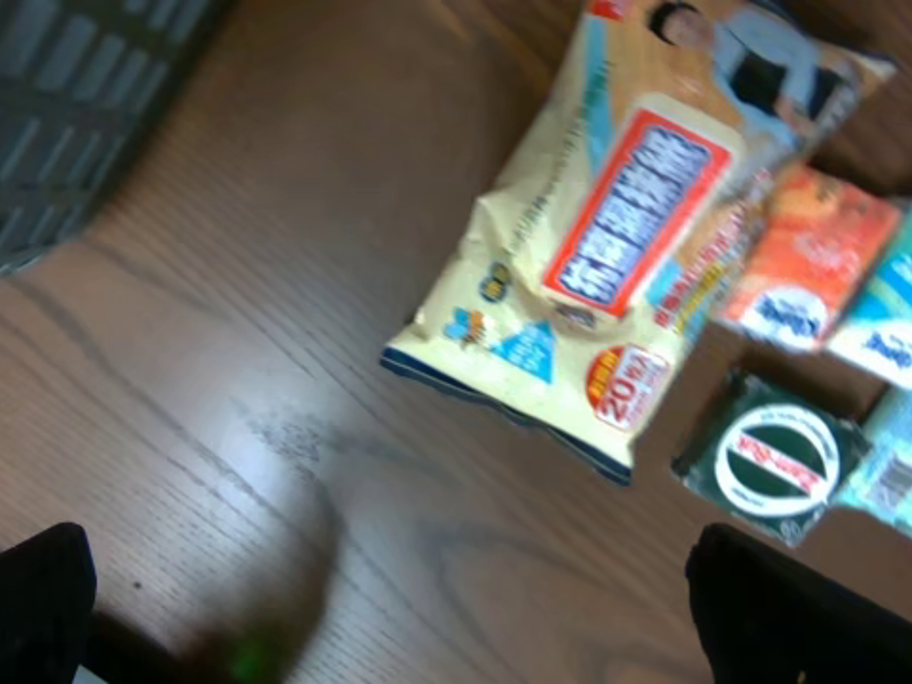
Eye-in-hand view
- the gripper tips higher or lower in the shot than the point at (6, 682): higher
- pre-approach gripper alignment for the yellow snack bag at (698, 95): 12 centimetres to the right, 5 centimetres up
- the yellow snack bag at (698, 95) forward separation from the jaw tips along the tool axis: 19 centimetres
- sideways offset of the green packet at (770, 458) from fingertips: 18 centimetres to the right
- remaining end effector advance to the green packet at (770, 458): 16 centimetres
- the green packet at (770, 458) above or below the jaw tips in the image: above
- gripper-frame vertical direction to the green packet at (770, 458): down
